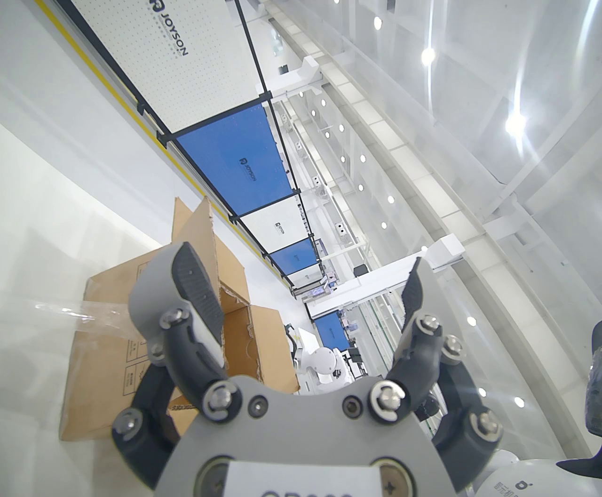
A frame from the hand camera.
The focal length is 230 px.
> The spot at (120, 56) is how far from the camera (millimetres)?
1560
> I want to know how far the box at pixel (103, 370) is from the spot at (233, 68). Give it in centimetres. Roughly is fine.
241
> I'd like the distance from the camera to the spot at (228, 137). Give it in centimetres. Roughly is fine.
240
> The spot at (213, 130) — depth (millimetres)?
2296
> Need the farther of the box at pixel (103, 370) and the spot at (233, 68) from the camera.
spot at (233, 68)
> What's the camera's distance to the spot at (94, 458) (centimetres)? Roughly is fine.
26
